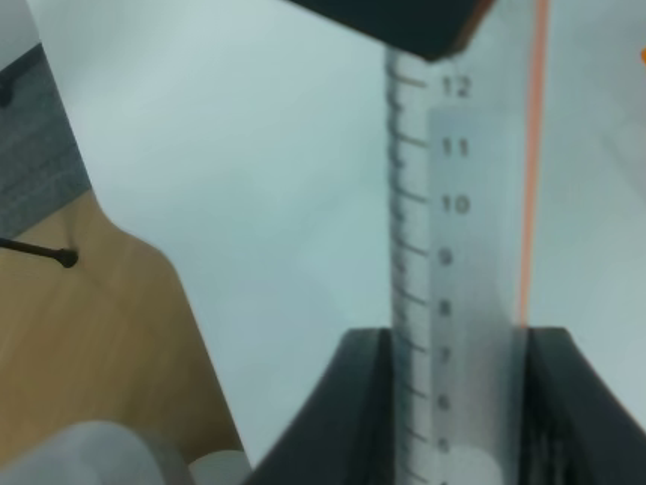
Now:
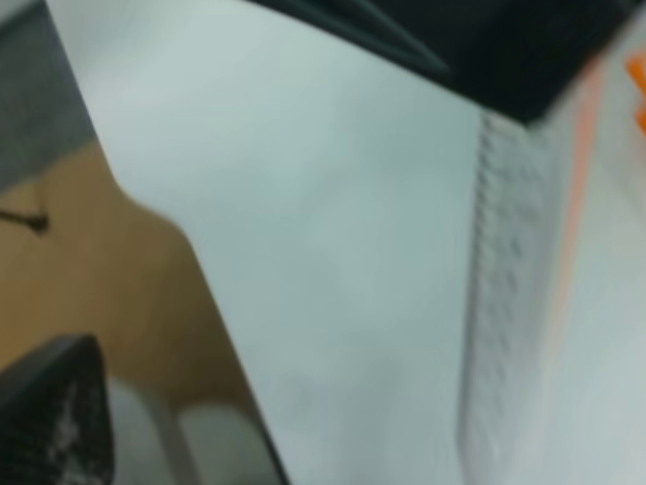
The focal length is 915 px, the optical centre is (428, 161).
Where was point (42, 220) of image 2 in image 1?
[72, 253]
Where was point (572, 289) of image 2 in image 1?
[593, 313]
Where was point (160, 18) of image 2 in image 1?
[142, 33]
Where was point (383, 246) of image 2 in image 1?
[381, 270]
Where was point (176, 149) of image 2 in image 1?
[160, 173]
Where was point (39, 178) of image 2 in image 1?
[67, 211]
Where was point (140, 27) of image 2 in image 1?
[122, 44]
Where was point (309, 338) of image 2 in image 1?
[302, 376]
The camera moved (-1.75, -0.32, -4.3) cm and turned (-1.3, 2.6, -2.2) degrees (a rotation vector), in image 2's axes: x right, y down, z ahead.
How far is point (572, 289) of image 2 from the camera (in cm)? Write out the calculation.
In image 1: (593, 313)
Lens distortion: small
Corrected for the turn = (593, 313) rotated by (1.3, -2.6, 2.2) degrees = (544, 296)
Disparity in x = 544 − 572 = -28 px
Pixels from centre = 544 − 428 = 116 px
Depth = (focal length × move right − pixels from centre × move ahead) ÷ disparity = (915 × (-1.75) − 116 × (-4.3)) ÷ (-28) = (-1601.25 − (-498.8)) ÷ (-28) = -1102.45 ÷ (-28) = 39.4 cm
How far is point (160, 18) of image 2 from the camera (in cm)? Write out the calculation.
In image 1: (142, 33)
Lens distortion: small
Corrected for the turn = (142, 33) rotated by (1.3, -2.6, 2.2) degrees = (100, -2)
Disparity in x = 100 − 160 = -60 px
Pixels from centre = 100 − 428 = -328 px
Depth = (focal length × move right − pixels from centre × move ahead) ÷ disparity = (915 × (-1.75) − (-328) × (-4.3)) ÷ (-60) = (-1601.25 − 1410.4) ÷ (-60) = -3011.65 ÷ (-60) = 50.2 cm
